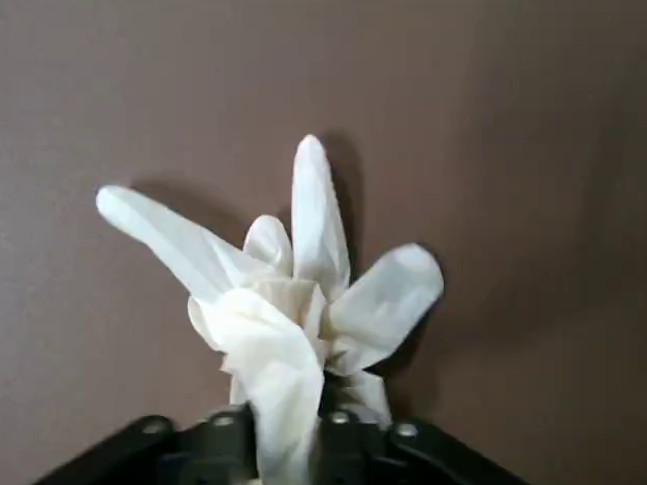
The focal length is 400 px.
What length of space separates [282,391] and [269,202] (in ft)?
0.205

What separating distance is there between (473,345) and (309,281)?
7.9 centimetres

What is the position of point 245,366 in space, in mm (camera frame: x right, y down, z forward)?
(-23, 36, 117)

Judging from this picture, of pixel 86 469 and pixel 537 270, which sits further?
pixel 537 270

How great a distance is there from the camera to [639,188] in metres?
0.161

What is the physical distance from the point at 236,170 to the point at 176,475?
0.306 feet

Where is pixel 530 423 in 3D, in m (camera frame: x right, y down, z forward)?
(0.090, 0.079, 0.172)

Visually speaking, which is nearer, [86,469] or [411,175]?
[86,469]

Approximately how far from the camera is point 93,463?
93 millimetres

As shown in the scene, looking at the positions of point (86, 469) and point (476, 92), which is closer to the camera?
point (86, 469)

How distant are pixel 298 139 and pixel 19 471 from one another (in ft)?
0.533

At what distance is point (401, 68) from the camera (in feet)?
0.471

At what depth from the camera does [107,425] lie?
146 mm

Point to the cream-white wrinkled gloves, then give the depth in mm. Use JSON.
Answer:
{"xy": [288, 303], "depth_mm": 126}

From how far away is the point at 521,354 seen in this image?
166 millimetres

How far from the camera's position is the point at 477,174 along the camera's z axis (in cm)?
15.2

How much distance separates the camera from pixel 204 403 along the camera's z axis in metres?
0.148

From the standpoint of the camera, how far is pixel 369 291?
0.136 m
